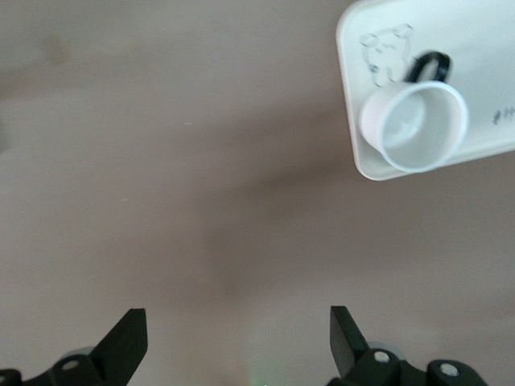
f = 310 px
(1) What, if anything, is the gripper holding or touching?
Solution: Nothing at all
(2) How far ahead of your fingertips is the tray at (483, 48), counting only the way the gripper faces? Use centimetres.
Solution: 23.2cm
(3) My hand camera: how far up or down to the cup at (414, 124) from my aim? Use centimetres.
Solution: up by 13.6cm
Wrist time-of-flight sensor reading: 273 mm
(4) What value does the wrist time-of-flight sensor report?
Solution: The wrist time-of-flight sensor reports 273 mm.
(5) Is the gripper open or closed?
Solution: The gripper is open.
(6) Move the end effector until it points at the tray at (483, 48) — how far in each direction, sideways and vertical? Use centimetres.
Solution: right by 28.1cm / up by 22.3cm
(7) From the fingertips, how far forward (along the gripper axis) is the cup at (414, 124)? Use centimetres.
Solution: 26.0cm
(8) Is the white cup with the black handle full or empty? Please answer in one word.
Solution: Empty
